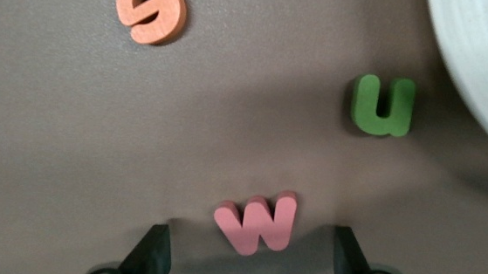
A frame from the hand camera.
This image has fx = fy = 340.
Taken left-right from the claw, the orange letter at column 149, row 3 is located 4 centimeters left.
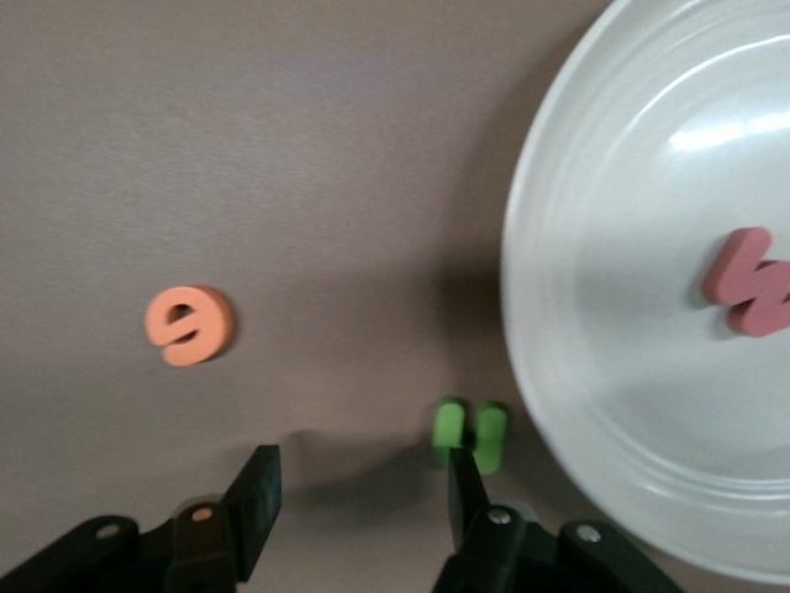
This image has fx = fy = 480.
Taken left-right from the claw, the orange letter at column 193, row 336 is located 6 centimeters left.
